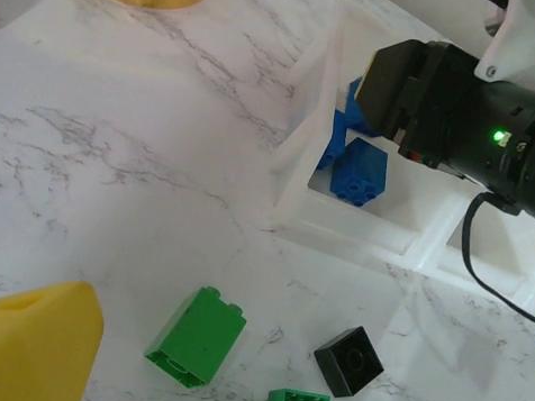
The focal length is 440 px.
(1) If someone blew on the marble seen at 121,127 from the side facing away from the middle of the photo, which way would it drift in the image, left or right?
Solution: Right.
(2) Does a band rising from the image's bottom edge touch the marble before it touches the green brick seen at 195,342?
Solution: No.
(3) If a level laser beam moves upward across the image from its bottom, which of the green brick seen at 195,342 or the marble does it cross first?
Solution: The green brick.
